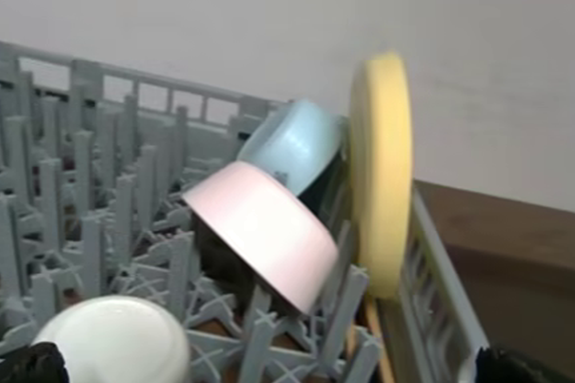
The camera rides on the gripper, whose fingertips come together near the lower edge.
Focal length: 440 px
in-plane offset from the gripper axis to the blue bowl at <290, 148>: 0.018m to the right, 0.042m down
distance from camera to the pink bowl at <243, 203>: 0.258m
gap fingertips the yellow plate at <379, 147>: 0.193m
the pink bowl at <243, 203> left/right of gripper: Left
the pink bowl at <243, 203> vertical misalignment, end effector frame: 0.035m down
